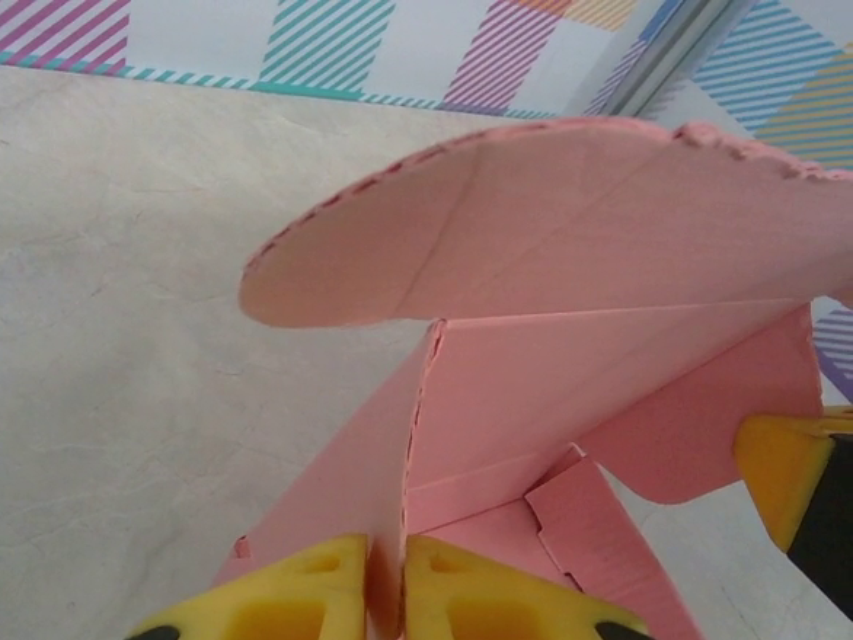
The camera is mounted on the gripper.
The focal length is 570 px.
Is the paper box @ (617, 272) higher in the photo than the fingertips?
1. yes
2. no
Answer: 1. yes
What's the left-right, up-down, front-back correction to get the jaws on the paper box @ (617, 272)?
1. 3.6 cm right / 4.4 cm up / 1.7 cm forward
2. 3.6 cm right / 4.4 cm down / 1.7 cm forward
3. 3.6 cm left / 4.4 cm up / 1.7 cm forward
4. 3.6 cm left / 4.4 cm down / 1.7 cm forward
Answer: 1. 3.6 cm right / 4.4 cm up / 1.7 cm forward
